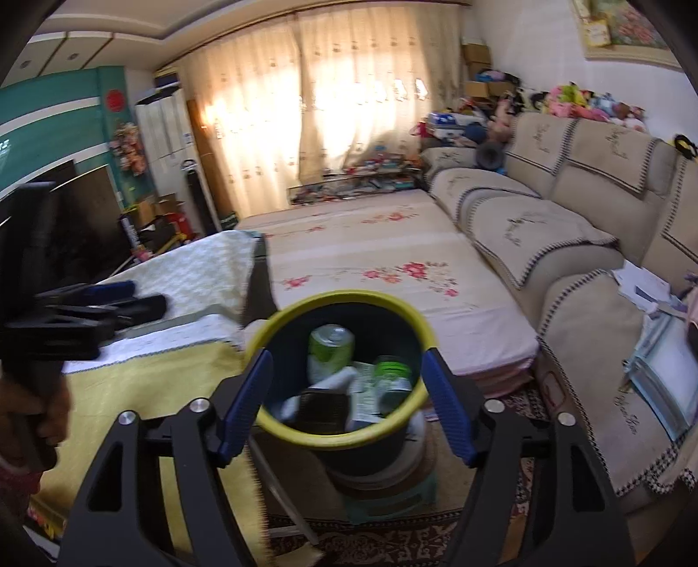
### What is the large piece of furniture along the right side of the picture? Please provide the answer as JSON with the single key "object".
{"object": "sofa"}

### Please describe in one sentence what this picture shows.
The picture shows a cluttered living room seen from above a gripper, with a yellow-rimmed bucket holding several discarded items in front, a flat surface covered in floral fabric behind it, a beige sofa on the right and sunlit curtains at the back.

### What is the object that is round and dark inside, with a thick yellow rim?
A bucket

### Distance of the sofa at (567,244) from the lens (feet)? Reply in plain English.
Looks like 2.3 feet.

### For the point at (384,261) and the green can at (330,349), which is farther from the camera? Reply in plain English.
The point at (384,261) is deeper.

